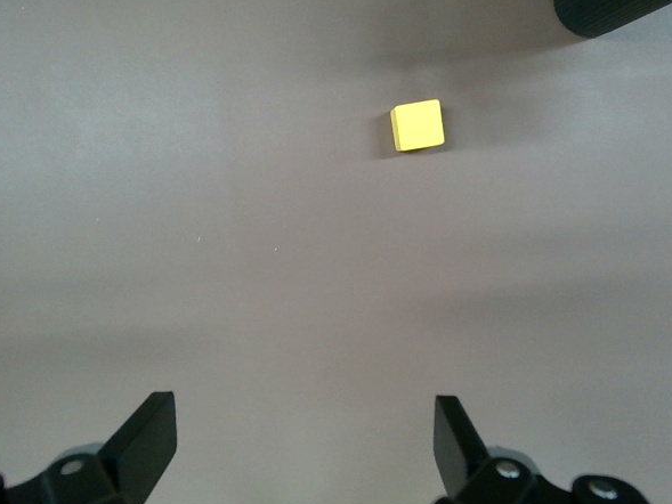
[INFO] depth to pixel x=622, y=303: 58.2 centimeters
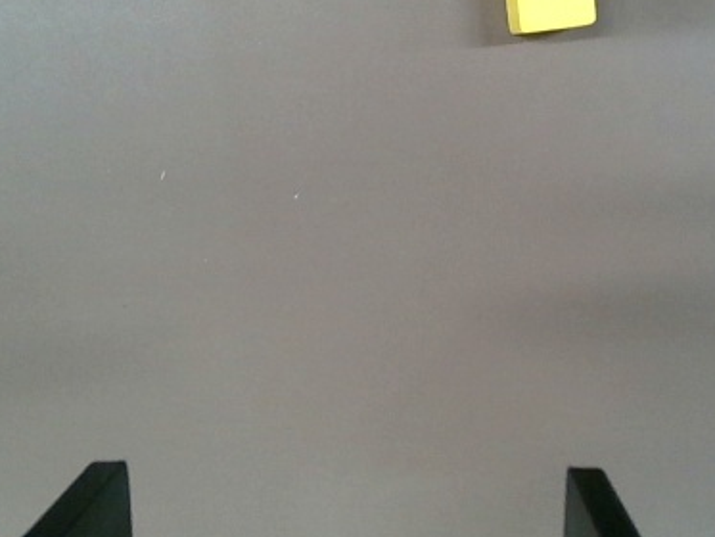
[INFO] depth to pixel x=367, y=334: 58.6 centimeters
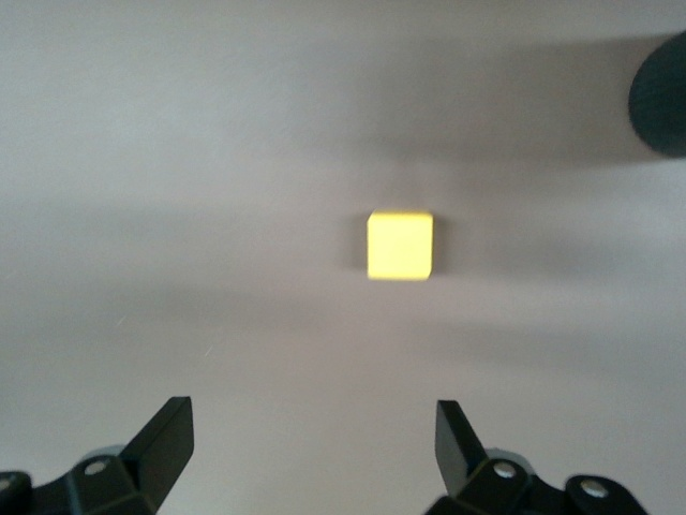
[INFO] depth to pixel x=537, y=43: 33.2 centimeters
